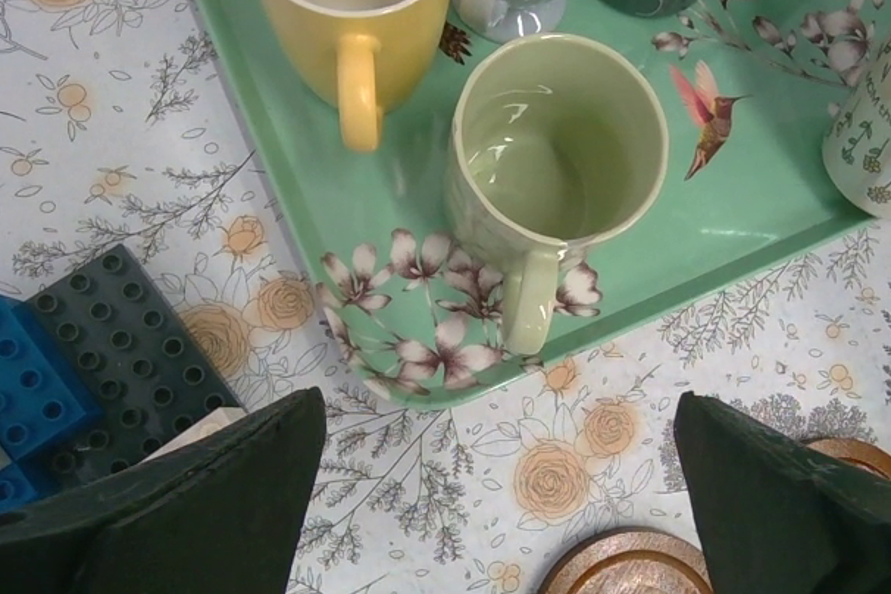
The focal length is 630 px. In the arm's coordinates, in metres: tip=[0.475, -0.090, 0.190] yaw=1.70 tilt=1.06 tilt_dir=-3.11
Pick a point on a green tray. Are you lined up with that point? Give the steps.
Green tray: pixel (777, 30)
Spot straight below the gripper: (444, 430)
Offset right in the image ≈ 0.192 m
Offset up in the image ≈ 0.239 m
Image right, in the arm's axes = (cos(yaw), sin(yaw)) = (cos(1.70), sin(1.70)) = (-0.129, 0.992)
Image up, in the arm's axes = (-sin(yaw), cos(yaw)) = (-0.992, -0.129)
Move = offset right × image right + offset up × image up = 0.192 × (-0.129, 0.992) + 0.239 × (-0.992, -0.129) = (-0.262, 0.160) m
Target = tip + move = (0.475, -0.090) + (-0.262, 0.160) = (0.213, 0.070) m
Length of the move = √((-0.262)² + 0.160²) = 0.307 m
Lined up (within 0.02 m)? 0.307 ≥ 0.02, so no
